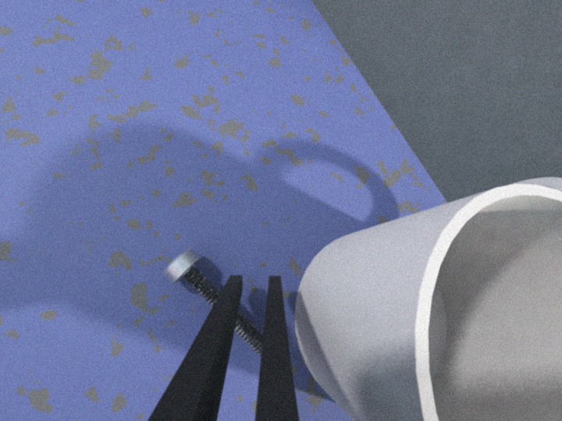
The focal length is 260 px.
Could you figure out which of the mug at (x=471, y=317) and point (x=532, y=26) is farther away? point (x=532, y=26)
Which is the far one, point (x=522, y=27) or point (x=234, y=280)? point (x=522, y=27)
Depth reading at the bolt at (x=190, y=273) in mm? Leave out the unit. 109
